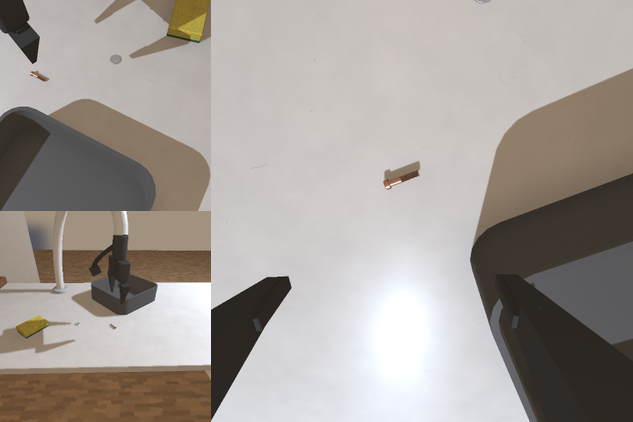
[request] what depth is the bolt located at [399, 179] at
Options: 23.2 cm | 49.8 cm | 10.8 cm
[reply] 23.2 cm
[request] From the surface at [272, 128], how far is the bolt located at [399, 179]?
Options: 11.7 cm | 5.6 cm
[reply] 11.7 cm
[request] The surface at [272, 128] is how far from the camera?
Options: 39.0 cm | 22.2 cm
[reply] 22.2 cm
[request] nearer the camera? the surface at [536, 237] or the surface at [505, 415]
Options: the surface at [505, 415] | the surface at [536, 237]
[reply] the surface at [536, 237]
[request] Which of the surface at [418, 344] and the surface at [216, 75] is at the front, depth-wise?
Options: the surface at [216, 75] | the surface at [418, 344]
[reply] the surface at [216, 75]
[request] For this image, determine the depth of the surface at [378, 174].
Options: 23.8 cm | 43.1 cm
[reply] 23.8 cm
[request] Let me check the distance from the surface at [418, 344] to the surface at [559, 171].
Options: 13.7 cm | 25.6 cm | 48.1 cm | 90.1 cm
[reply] 25.6 cm
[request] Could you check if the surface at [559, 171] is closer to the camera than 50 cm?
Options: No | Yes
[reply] Yes
